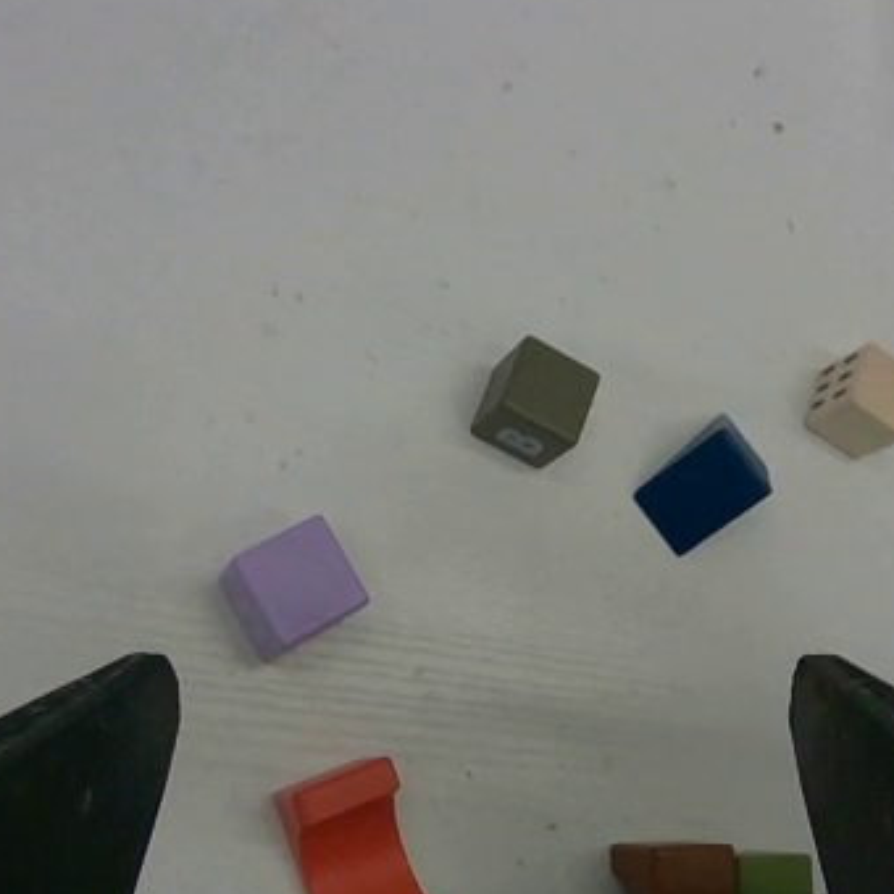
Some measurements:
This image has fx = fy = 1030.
To grasp the dark olive cube at (535, 400), what opening width is needed, in m?

about 0.03 meters

How wide is the blue block at (703, 485) from the gripper's point of view, in m?

about 0.03 meters

To grasp the purple cube at (295, 587), what opening width is needed, in m?

about 0.04 meters

How long is the blue block at (703, 485) from one end to the other, in m?

about 0.04 meters

Tell me which of the red-orange arch block at (366, 876) and the blue block at (703, 485) sits nearer to the lens.

the red-orange arch block

Which object, the dark olive cube at (535, 400) or the beige cube at (861, 400), has more distance to the camera?

the beige cube

